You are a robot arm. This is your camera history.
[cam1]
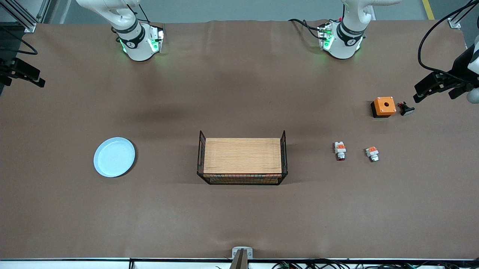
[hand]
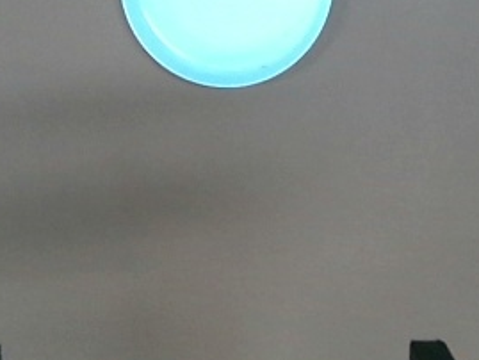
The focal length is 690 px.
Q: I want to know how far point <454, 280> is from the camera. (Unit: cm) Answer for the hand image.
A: 67.5 centimetres
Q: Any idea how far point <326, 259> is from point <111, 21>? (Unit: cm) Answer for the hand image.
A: 30.1 centimetres
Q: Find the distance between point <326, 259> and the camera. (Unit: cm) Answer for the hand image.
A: 67.2 centimetres
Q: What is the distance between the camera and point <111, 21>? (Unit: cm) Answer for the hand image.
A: 61.3 centimetres
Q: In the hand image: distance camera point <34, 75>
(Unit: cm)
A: 62.8 centimetres
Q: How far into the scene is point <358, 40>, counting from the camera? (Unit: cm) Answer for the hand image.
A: 61.1 centimetres
